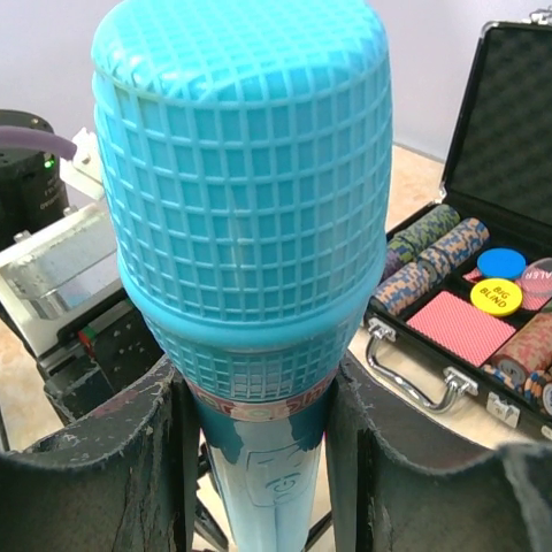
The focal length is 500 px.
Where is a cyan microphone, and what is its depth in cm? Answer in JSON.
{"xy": [244, 83], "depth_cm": 5.8}
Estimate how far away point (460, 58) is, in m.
0.688
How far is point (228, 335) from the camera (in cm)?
8.0
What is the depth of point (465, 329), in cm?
49.9
